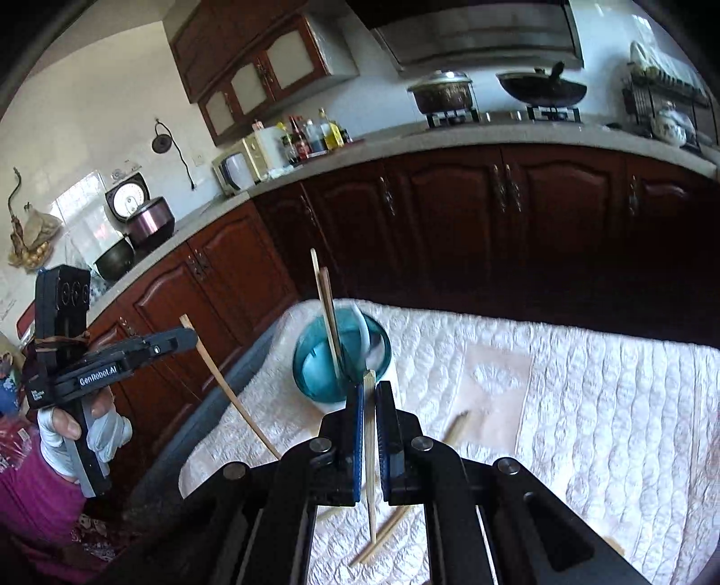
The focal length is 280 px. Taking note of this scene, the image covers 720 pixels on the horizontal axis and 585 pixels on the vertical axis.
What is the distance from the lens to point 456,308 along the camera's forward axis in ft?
3.739

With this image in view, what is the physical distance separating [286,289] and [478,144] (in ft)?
4.183

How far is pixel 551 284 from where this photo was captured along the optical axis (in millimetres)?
809

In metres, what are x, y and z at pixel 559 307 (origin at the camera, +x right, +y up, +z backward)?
(0.737, 0.045, -0.847)

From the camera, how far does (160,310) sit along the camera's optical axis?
991 mm

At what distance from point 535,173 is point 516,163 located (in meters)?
0.064

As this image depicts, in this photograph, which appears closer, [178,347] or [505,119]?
[178,347]

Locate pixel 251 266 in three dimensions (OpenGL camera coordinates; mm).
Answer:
(-585, 281, -1362)

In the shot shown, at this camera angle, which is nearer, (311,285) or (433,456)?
(433,456)

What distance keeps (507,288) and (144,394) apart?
1.612 meters

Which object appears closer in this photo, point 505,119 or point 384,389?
point 384,389

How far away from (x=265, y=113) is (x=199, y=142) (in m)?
0.560

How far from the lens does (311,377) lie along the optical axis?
34.4cm

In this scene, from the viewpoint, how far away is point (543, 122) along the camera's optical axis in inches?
21.75

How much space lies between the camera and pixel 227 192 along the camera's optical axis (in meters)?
1.497

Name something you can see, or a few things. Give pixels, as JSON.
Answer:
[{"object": "pale chopstick", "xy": [370, 455]}]

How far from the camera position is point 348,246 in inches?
47.29

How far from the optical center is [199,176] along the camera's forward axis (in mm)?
1441
